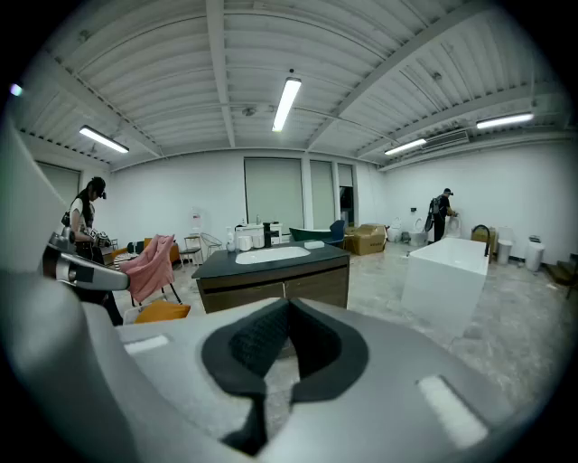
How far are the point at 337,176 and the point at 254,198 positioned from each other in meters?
2.557

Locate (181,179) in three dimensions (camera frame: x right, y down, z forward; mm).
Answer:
(-2682, -1265, 2712)

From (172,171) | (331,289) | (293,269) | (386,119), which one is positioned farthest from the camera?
(172,171)

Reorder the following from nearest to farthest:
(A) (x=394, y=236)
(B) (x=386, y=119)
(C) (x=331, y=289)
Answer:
(C) (x=331, y=289) < (B) (x=386, y=119) < (A) (x=394, y=236)

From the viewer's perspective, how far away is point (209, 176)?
2.909 meters

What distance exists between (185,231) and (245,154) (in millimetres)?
2430

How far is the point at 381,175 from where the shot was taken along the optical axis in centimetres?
439.9

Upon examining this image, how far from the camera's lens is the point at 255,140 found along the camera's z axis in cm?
296.0

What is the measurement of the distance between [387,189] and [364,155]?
62.49 inches

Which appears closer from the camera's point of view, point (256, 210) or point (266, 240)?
point (266, 240)

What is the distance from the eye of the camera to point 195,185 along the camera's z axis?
2830mm

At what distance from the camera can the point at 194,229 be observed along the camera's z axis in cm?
273.3

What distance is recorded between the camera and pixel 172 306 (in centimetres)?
73.6

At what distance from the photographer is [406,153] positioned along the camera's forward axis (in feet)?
10.518

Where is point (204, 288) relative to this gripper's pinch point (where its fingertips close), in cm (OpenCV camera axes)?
(-36.5, 19.6, 40.5)

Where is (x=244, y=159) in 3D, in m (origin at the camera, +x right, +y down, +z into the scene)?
(-1.183, -1.840, 3.190)

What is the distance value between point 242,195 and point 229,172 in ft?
2.224

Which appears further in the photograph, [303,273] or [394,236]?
[394,236]

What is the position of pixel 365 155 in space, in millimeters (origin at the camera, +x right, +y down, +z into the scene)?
(2468, -2461, 3821)

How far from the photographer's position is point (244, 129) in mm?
2493

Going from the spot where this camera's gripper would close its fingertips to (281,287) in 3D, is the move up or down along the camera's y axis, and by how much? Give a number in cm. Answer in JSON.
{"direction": "down", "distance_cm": 21.5}

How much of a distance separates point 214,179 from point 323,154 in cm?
314.3

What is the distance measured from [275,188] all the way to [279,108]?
6.760ft

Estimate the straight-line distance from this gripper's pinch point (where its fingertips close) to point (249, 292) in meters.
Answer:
0.549

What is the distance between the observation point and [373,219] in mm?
4351

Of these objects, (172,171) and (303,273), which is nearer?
(303,273)

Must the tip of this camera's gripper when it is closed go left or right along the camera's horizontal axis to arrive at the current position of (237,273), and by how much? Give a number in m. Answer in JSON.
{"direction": "left", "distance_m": 0.220}
